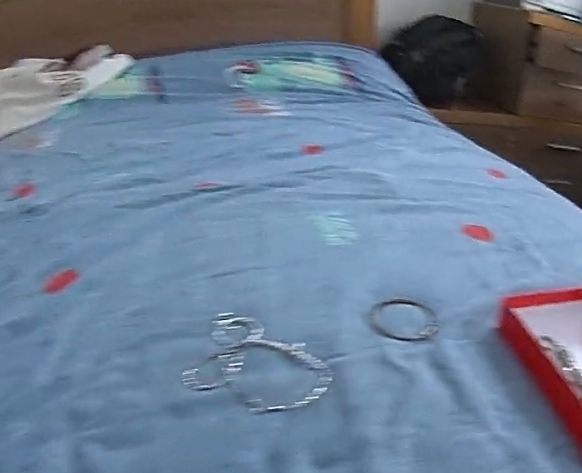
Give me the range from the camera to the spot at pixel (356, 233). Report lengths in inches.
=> 26.5 inches or so.
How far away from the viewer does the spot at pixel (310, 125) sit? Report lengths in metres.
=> It's roughly 1.137 metres from the lens.
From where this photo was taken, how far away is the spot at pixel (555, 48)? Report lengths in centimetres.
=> Somewhere near 163.9 centimetres.
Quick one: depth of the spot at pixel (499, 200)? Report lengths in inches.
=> Depth: 32.2 inches.
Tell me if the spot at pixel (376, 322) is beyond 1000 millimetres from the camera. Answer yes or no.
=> No
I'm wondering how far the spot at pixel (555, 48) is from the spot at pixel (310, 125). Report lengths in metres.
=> Looks like 1.153 metres.
